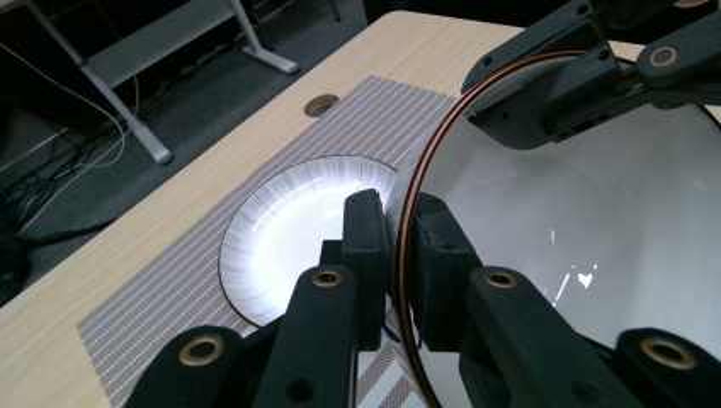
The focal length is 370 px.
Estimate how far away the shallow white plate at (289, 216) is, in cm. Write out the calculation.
Actual size ≈ 17.3 cm
Edges: (227, 297), (356, 157)
Apparent size = √((356 − 227)² + (297 − 157)²) = 190 px
Distance = focal length × actual size / apparent size = 370 × 17.3 / 190 = 33.7 cm
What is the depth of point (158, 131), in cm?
183.0
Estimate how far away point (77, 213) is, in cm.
154.9
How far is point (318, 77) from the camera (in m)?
0.543
